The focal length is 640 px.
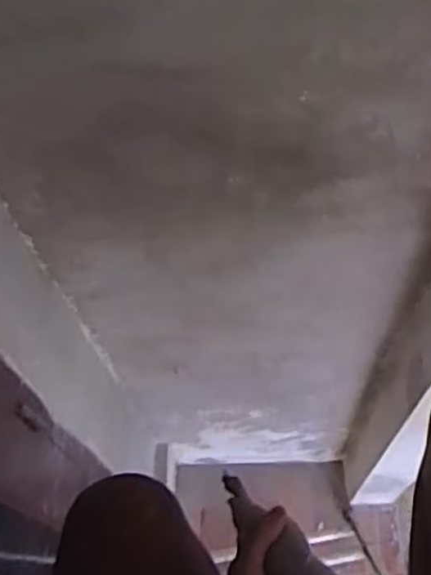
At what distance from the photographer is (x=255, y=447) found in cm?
224.5

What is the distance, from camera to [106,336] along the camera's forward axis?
1.43 meters

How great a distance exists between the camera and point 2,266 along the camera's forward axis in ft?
2.93

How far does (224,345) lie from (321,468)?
1.32m

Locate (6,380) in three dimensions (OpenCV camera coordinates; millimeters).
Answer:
(-278, 116, 938)

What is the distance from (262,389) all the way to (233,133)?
1052mm

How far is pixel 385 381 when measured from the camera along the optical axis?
1.63 m

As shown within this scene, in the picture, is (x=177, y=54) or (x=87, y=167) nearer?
(x=177, y=54)

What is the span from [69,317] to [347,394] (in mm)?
805

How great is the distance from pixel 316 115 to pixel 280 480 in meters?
1.99

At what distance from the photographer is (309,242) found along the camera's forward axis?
102.8cm

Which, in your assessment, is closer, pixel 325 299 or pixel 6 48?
pixel 6 48

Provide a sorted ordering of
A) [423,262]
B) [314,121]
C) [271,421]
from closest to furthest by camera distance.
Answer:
[314,121]
[423,262]
[271,421]

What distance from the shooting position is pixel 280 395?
175.3 centimetres

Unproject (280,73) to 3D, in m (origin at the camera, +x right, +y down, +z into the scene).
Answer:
(0.072, -0.236, 0.678)

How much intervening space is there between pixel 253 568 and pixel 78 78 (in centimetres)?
50.5

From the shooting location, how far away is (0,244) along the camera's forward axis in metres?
0.88

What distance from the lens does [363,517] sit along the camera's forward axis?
2239mm

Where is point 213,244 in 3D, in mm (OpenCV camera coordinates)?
(-3, -73, 1047)

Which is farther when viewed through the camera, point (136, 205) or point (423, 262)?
point (423, 262)

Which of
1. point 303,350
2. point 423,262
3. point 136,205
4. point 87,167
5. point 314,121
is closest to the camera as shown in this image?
point 314,121

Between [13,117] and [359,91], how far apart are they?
411mm

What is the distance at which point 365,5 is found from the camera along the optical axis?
597 millimetres
